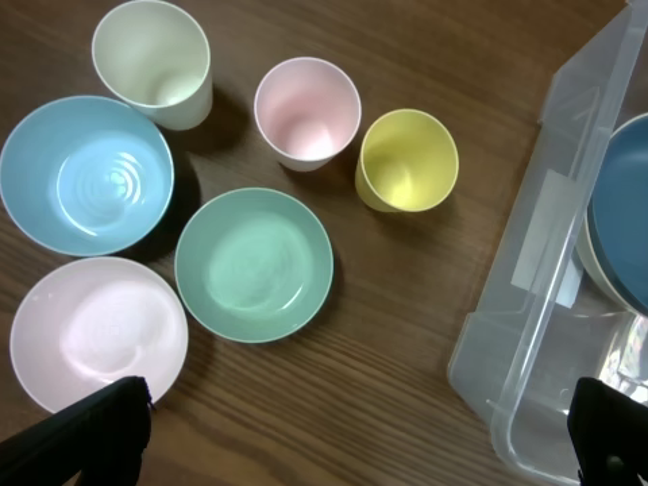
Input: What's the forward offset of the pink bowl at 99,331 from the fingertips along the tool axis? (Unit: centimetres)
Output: around 21.4 cm
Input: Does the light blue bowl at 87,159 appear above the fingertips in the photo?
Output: yep
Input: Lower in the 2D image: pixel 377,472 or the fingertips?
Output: pixel 377,472
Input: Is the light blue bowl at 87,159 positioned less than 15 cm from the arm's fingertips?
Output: nope
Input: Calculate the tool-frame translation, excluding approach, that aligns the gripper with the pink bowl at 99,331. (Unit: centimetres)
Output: 21.3 cm left, 14.6 cm down
